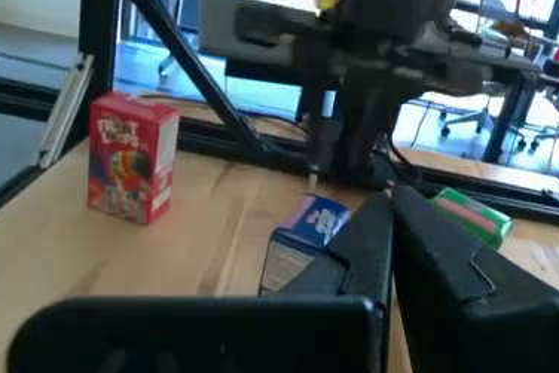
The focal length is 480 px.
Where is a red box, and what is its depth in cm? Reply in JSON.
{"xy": [133, 134], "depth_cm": 46.8}
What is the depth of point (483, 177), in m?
0.797
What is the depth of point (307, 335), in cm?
3.5
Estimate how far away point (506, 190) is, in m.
0.762
